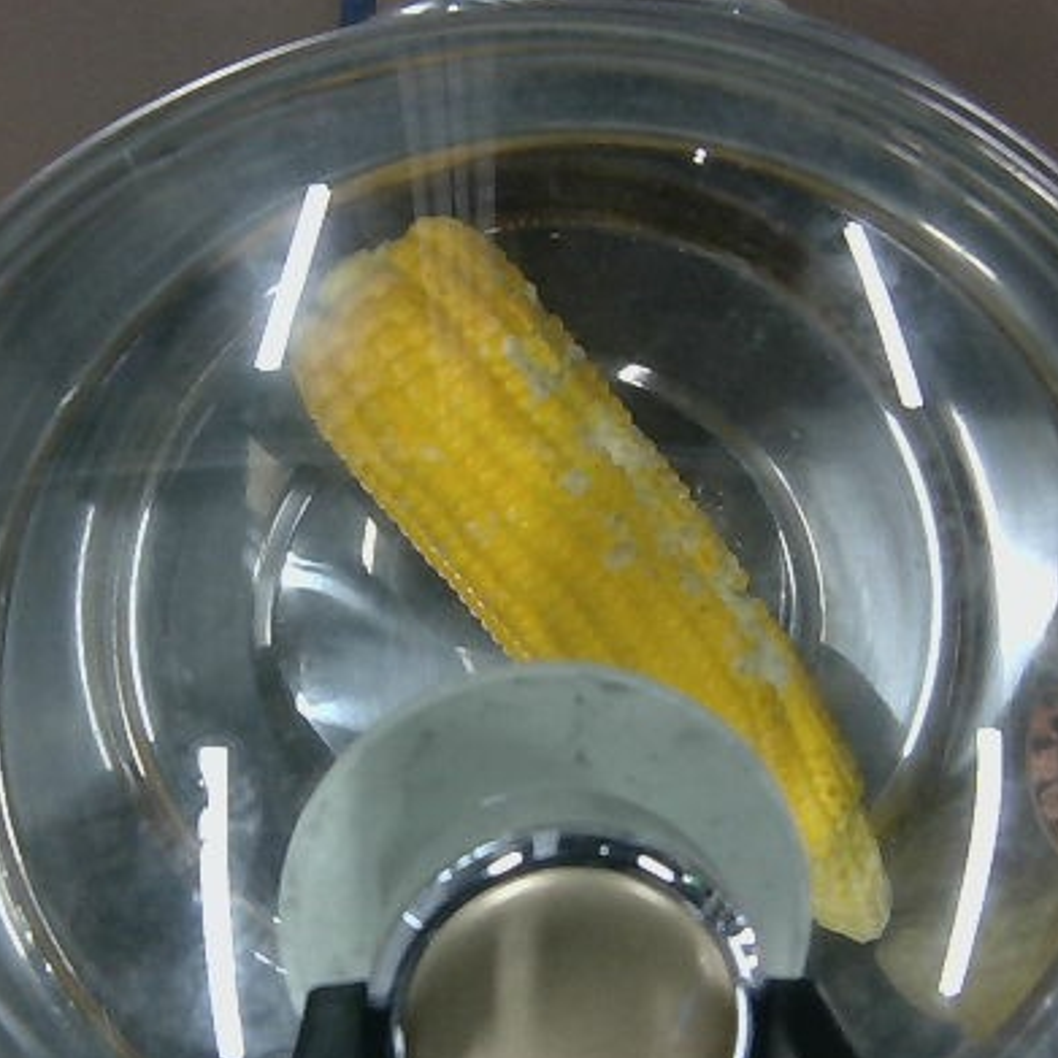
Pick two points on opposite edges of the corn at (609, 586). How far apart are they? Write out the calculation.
Physical span ≈ 17.7 cm
Edge pixels: (346, 261), (884, 926)
Span in the image = √((884 − 346)² + (926 − 261)²) = 855 px
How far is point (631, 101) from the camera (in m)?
0.191
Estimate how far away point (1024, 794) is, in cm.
24.4
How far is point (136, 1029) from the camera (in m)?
0.240
